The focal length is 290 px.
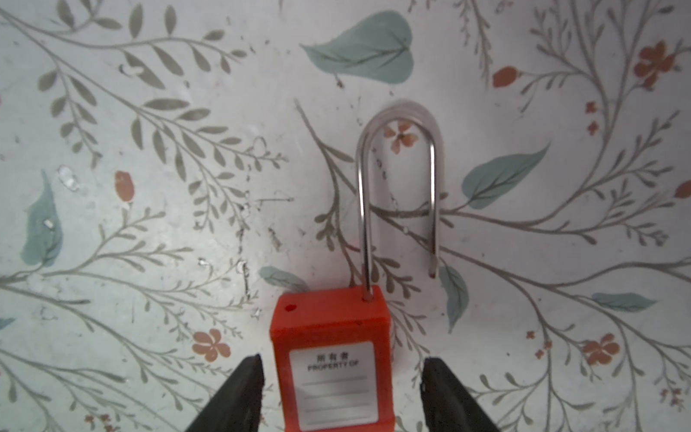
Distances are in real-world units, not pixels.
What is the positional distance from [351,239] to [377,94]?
4.7 centimetres

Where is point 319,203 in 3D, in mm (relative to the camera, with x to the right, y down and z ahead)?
(-9, -4, 101)

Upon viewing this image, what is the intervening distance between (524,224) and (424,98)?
0.058 meters

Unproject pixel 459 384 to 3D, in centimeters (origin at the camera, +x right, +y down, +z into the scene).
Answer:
(3.1, 4.3, 8.1)

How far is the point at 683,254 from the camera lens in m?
0.118

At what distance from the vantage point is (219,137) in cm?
9.3

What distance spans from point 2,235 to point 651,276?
0.794ft

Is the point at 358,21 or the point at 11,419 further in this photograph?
the point at 11,419

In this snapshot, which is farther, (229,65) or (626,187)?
(626,187)

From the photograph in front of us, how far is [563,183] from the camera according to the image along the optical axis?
0.347ft

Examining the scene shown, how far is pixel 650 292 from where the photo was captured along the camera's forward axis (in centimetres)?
12.1

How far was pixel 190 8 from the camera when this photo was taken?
8.3 centimetres

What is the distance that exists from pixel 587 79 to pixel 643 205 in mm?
53

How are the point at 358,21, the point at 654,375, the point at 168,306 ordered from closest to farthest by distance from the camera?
1. the point at 358,21
2. the point at 168,306
3. the point at 654,375

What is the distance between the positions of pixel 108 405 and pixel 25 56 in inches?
4.74

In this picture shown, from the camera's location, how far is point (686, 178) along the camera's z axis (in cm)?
10.9

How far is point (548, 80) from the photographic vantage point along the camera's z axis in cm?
9.6

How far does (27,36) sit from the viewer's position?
0.268ft

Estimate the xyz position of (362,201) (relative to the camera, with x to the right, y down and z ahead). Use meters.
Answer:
(0.006, -0.005, 0.102)

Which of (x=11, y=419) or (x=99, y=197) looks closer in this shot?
(x=99, y=197)

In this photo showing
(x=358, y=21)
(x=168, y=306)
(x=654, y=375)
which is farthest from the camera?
(x=654, y=375)

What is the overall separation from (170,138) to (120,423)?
0.114 m

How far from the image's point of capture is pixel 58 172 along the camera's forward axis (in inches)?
3.64
